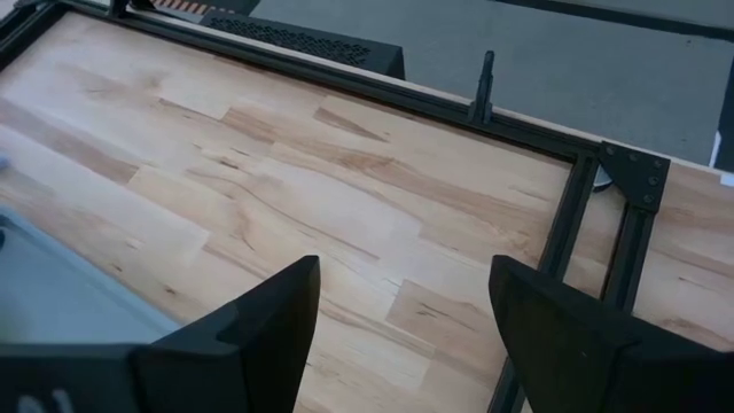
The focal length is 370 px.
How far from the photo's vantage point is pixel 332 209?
1.319 ft

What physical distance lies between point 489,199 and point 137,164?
0.433 metres

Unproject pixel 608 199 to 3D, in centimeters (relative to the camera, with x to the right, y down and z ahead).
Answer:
(23.1, -0.9, 35.9)

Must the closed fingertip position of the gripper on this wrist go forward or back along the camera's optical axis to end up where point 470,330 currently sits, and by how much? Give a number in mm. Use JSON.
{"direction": "forward", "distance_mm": 218}

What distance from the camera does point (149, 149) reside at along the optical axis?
1.573 feet

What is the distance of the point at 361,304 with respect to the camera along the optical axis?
0.352 meters

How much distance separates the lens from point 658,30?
1.516m

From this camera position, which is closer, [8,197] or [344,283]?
[344,283]

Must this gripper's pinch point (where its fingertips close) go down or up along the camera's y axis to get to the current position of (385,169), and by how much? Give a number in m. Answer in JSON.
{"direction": "up", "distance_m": 0.062}

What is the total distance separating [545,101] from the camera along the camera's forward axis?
1438mm

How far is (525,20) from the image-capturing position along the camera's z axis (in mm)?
1652

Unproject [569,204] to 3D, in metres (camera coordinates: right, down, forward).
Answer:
(0.191, -0.004, 0.356)

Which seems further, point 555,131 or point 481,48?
point 481,48

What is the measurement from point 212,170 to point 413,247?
26.2 cm

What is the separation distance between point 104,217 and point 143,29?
33.5 centimetres

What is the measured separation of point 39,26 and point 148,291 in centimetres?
57.8

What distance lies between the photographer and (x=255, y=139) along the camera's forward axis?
46.1cm

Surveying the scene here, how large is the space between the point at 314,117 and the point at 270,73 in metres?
0.110

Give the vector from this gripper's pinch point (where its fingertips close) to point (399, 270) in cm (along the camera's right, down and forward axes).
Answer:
(1.7, 4.1, 25.3)

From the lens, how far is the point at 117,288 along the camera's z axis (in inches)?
14.65

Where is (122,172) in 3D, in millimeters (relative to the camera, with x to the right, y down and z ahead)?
(-318, -46, 468)

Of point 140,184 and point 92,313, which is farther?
point 140,184

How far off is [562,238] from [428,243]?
4.89 inches

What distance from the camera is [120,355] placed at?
0.119 ft

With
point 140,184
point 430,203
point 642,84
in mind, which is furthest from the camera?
point 642,84

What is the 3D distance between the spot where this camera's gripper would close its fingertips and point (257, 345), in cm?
5.3

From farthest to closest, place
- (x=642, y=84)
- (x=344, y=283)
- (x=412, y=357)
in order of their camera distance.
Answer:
1. (x=642, y=84)
2. (x=344, y=283)
3. (x=412, y=357)
